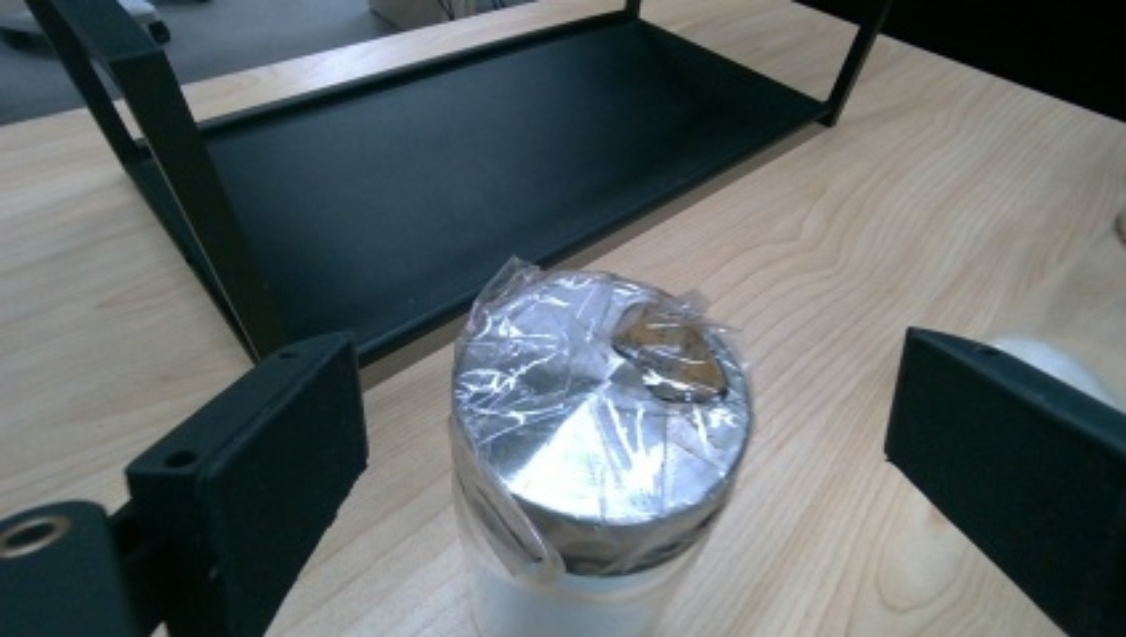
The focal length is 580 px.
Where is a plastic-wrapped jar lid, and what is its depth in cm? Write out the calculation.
Location: (604, 394)
Opposite edges: (456, 373), (735, 475)
Size in the image = √((735 - 456)² + (475 - 373)²) = 297 px
Real size ≈ 5.4 cm
Distance from the camera = focal length · real size / size in the image = 580 · 5.4 / 297 = 10.5 cm
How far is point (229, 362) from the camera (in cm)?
24.4
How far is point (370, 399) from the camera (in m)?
0.24
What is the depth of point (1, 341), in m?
0.24
